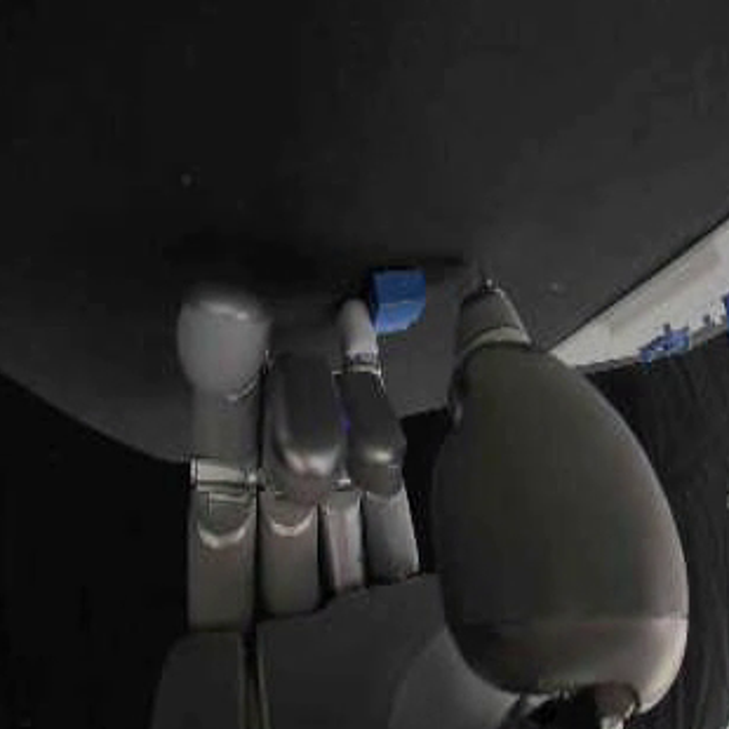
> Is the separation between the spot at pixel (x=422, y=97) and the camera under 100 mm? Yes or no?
yes
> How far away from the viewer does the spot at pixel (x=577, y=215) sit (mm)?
93 mm
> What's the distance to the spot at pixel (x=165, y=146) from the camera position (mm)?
53 mm
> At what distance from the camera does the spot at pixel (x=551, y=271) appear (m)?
0.124 m
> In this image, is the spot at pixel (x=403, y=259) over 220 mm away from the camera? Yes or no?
no
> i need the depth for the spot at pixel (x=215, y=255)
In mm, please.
83 mm
